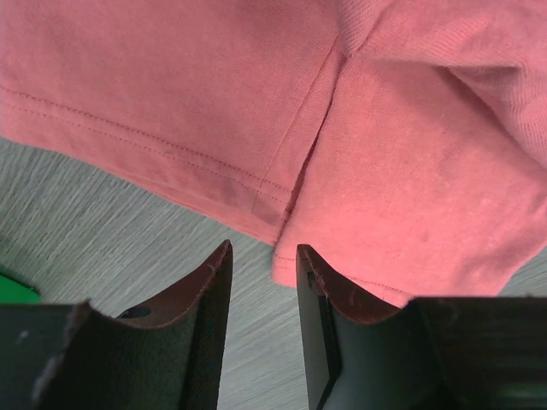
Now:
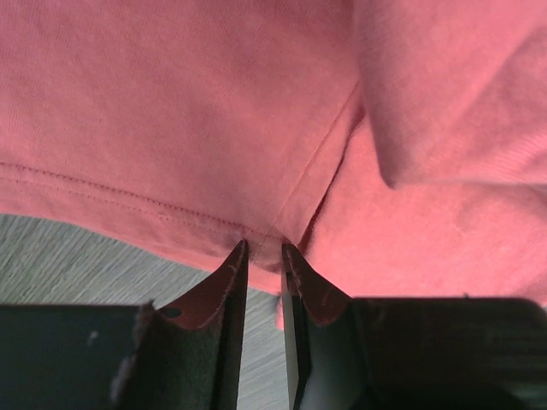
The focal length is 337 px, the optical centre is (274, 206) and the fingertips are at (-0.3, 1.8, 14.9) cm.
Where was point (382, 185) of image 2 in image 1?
[368, 129]
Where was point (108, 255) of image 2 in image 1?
[120, 200]
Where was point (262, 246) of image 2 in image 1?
[259, 192]
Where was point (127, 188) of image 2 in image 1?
[140, 127]
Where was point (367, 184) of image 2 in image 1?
[355, 127]
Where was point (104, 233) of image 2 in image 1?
[117, 171]
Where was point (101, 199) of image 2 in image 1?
[116, 137]
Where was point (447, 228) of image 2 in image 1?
[430, 177]
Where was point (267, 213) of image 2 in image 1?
[263, 156]
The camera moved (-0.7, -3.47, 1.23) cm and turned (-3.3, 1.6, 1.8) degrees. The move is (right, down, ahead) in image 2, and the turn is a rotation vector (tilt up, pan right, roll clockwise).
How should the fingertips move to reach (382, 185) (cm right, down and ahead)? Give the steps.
Same point in image 1: (368, 129)
Lens distortion: small
With the camera's turn undone = (368, 129) rotated by (3.3, -1.6, -1.8) degrees = (356, 106)
Disparity in y = 106 - 185 = -79 px
Pixels from centre = 106 - 206 = -100 px
Depth = (focal length * move down - pixels from centre * move ahead) / disparity = (337 * (-3.47) - (-100) * 1.23) / (-79) = (-1169.39 - (-123)) / (-79) = -1046.39 / (-79) = 13.2 cm
Right of the camera = (x - centre x) * depth / focal length = (382 - 274) * 13.2 / 337 = 4.2 cm
Down from the camera = (y - centre y) * depth / focal length = (185 - 206) * 13.2 / 337 = -0.8 cm
From the fingertips = (right, down, depth) - fingertips = (4.2, -0.8, 13.2) - (-0.3, 1.8, 14.9) = (4.5, -2.6, -1.7) cm
Is that point where the fingertips would close? no
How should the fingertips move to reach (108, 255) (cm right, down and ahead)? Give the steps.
Same point in image 1: (120, 200)
Lens distortion: small
With the camera's turn undone = (120, 200) rotated by (3.3, -1.6, -1.8) degrees = (108, 185)
Disparity in y = 185 - 255 = -70 px
Pixels from centre = 185 - 206 = -21 px
Depth = (focal length * move down - pixels from centre * move ahead) / disparity = (337 * (-3.47) - (-21) * 1.23) / (-70) = (-1169.39 - (-25.83)) / (-70) = -1143.56 / (-70) = 16.3 cm
Right of the camera = (x - centre x) * depth / focal length = (108 - 274) * 16.3 / 337 = -8.0 cm
Down from the camera = (y - centre y) * depth / focal length = (255 - 206) * 16.3 / 337 = 2.4 cm
From the fingertips = (right, down, depth) - fingertips = (-8.0, 2.4, 16.3) - (-0.3, 1.8, 14.9) = (-7.7, 0.6, 1.4) cm
Is that point where the fingertips would close? no
